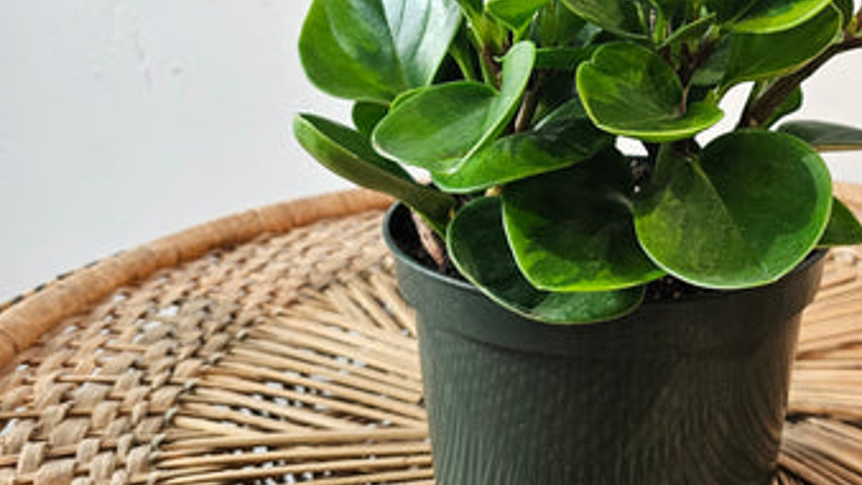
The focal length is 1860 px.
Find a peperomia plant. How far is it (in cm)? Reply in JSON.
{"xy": [646, 49], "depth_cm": 61.2}
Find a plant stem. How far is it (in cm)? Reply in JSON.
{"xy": [794, 80], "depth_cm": 66.8}
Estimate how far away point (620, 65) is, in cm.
60.3
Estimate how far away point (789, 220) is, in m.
0.592
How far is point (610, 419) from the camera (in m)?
0.645
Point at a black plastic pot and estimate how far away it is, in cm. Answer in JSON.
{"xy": [603, 430], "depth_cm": 64.7}
